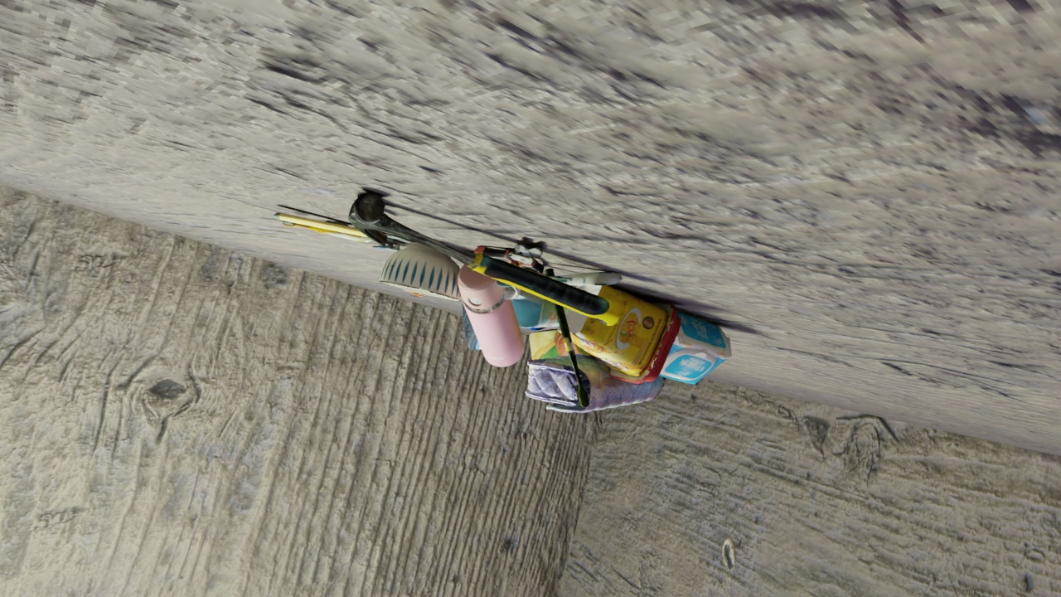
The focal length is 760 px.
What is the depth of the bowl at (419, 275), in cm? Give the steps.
Opposite edges: (383, 266), (458, 293)
True span across the view ≈ 11.2 cm
Span in pixels = sqrt((458 - 383)^2 + (293 - 266)^2) = 80 px
Depth = focal length * true span / span in pixels = 760 * 11.2 / 80 = 106.4 cm
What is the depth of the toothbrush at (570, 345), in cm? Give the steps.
Opposite edges: (552, 269), (581, 409)
True span across the view ≈ 18.4 cm
Span in pixels = sqrt((581 - 552)^2 + (409 - 269)^2) = 143 px
Depth = focal length * true span / span in pixels = 760 * 18.4 / 143 = 97.8 cm
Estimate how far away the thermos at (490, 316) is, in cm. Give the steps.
Opposite edges: (467, 266), (508, 366)
True span across the view ≈ 15.4 cm
Span in pixels = sqrt((508 - 467)^2 + (366 - 266)^2) = 108 px
Depth = focal length * true span / span in pixels = 760 * 15.4 / 108 = 108.4 cm
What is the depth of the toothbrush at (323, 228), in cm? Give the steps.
Opposite edges: (275, 216), (367, 236)
True span across the view ≈ 13.8 cm
Span in pixels = sqrt((367 - 275)^2 + (236 - 216)^2) = 94 px
Depth = focal length * true span / span in pixels = 760 * 13.8 / 94 = 111.6 cm
